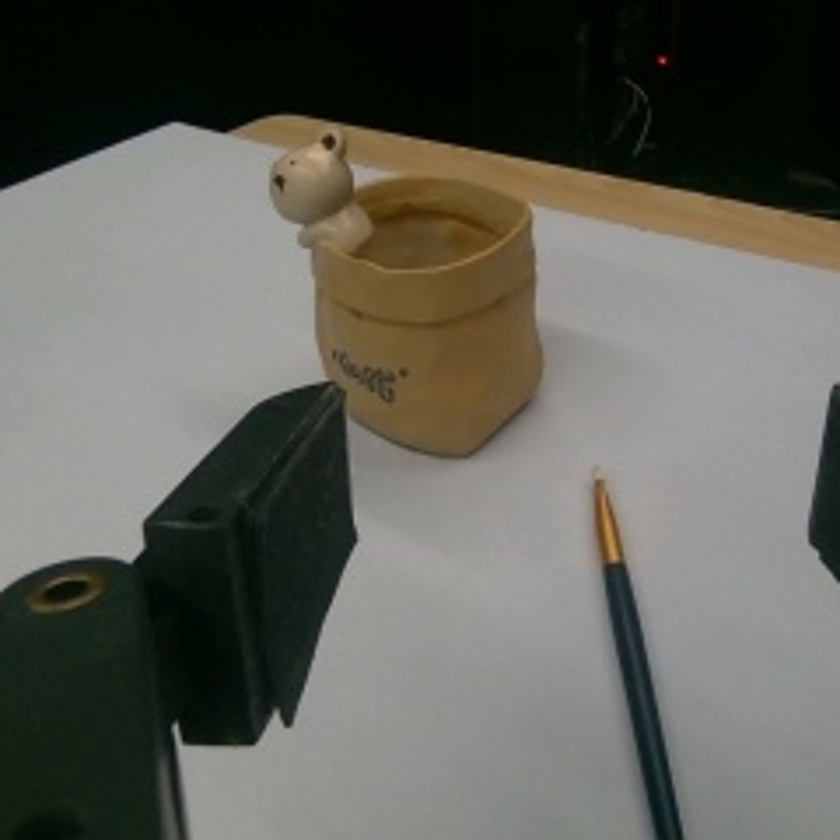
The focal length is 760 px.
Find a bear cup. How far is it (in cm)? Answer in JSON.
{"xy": [425, 299], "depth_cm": 23.2}
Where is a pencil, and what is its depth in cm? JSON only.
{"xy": [614, 568], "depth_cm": 22.6}
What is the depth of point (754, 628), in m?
0.215
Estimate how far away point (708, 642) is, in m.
0.213
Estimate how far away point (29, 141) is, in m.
0.801
